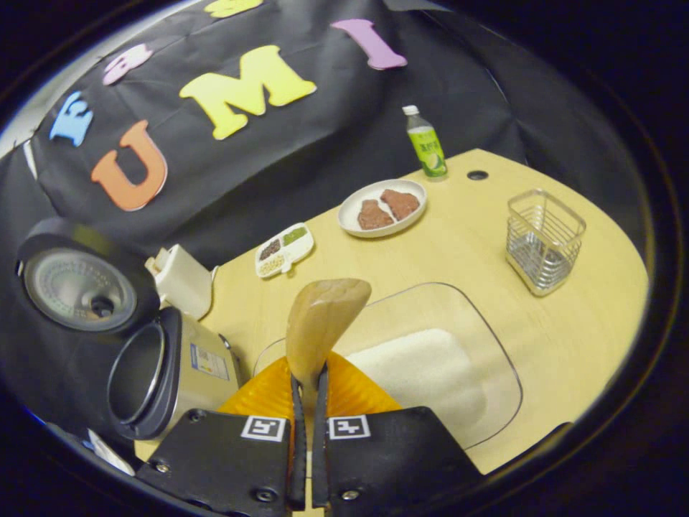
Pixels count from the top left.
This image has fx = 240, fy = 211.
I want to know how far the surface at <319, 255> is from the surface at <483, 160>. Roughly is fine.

55cm

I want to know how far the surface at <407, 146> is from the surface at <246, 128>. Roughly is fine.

51cm

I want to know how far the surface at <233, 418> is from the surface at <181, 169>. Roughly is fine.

74cm

